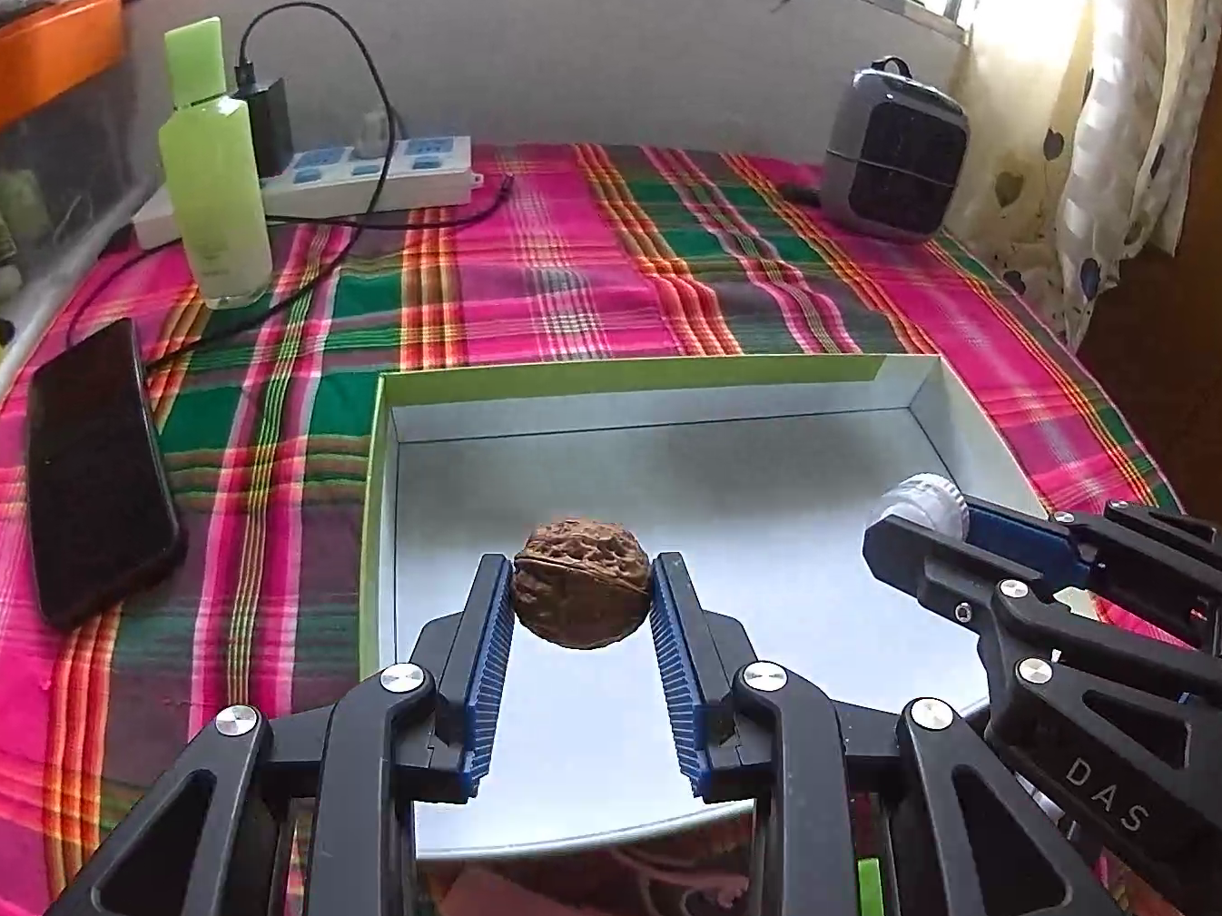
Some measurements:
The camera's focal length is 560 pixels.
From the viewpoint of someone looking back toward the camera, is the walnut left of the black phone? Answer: yes
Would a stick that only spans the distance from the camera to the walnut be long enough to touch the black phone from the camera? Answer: no
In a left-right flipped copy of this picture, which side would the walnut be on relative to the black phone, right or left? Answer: left
